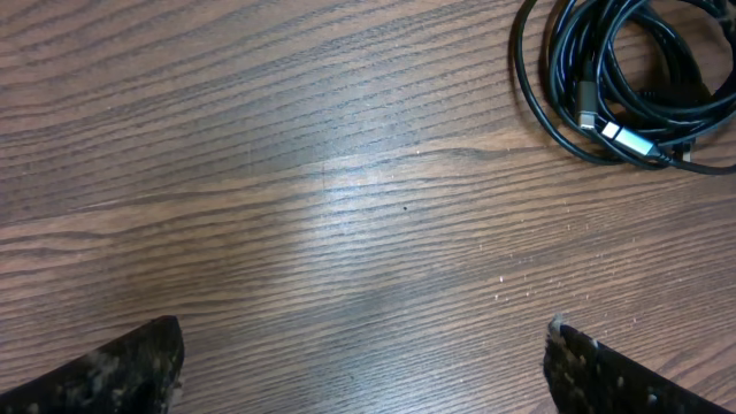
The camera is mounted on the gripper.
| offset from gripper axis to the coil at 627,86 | Right: 14 centimetres, then up: 4 centimetres. |
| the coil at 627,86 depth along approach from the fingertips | 14 centimetres. |
